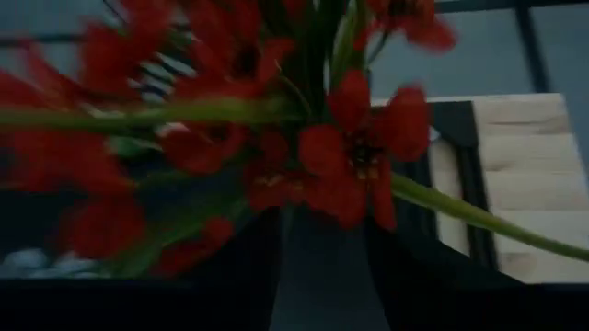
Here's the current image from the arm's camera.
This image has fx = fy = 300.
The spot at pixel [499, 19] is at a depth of 139.8 cm.
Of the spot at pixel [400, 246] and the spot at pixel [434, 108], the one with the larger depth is the spot at pixel [434, 108].
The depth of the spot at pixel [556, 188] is 32.9 cm.
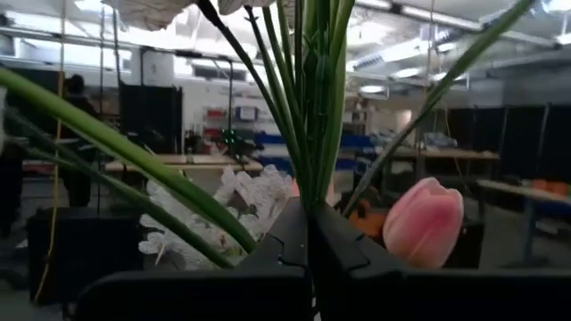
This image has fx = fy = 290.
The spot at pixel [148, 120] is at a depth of 315.0 cm.
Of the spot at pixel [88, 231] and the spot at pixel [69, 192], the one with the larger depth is the spot at pixel [69, 192].
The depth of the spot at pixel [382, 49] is 466.8 cm.
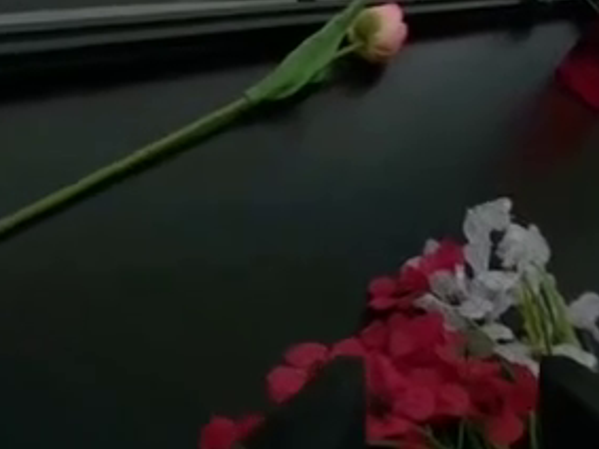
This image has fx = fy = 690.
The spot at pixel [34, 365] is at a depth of 27.4 cm.
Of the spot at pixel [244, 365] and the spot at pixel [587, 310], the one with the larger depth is the spot at pixel [587, 310].
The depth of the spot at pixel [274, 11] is 45.0 cm.
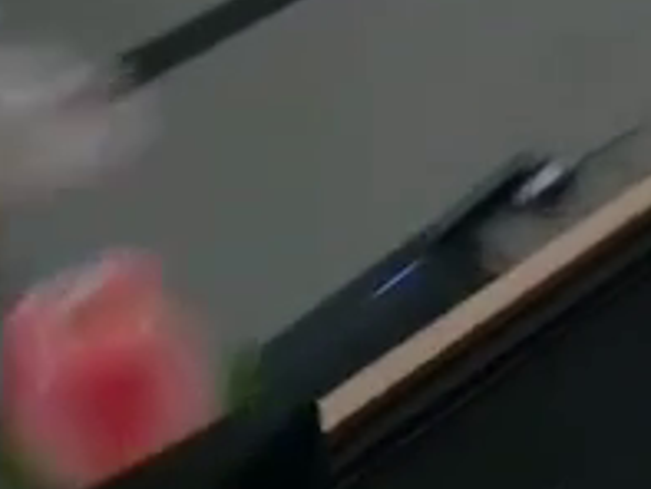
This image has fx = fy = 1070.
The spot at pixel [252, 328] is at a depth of 153.3 cm.
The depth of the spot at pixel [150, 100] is 176.0 cm.
